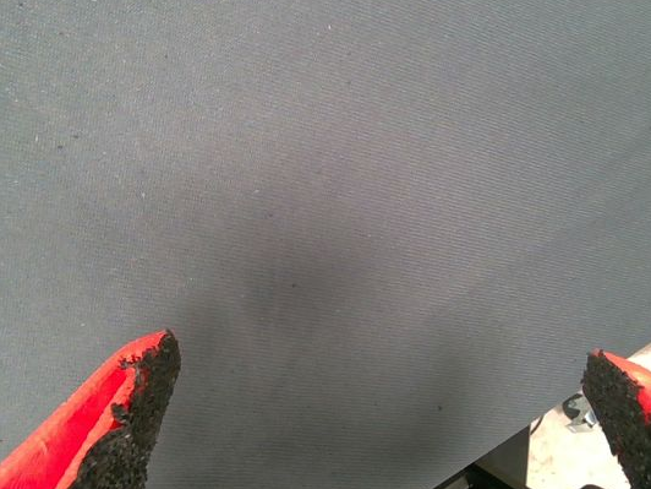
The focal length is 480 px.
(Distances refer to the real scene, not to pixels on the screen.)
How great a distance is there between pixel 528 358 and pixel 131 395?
0.15 metres

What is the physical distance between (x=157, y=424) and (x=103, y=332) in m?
0.06

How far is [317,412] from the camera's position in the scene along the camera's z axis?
15.7 centimetres

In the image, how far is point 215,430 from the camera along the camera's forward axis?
5.87 inches

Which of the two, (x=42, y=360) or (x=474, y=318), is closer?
(x=42, y=360)

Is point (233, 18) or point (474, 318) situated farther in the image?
point (474, 318)

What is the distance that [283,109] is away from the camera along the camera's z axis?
0.477 feet

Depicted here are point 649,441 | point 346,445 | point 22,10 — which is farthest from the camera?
point 346,445

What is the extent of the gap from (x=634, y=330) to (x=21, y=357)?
0.22 meters

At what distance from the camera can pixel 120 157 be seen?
0.14 metres

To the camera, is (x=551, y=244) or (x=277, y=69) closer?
(x=277, y=69)

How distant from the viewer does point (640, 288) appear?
188 millimetres

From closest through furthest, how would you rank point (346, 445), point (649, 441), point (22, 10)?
point (649, 441)
point (22, 10)
point (346, 445)

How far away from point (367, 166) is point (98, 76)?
0.08m

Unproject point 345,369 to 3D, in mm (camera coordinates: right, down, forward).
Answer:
(7, 41, 158)

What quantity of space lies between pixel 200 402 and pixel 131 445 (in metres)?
0.07

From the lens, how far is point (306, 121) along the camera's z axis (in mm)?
148

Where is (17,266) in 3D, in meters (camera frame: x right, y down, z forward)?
(-0.084, 0.006, 0.131)

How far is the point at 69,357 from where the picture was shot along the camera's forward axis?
0.447ft

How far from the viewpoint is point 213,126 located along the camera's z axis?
0.14 metres

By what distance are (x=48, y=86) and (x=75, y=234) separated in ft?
0.13

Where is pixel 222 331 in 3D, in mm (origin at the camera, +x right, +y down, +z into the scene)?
(-32, 27, 147)

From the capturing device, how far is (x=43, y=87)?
0.13m
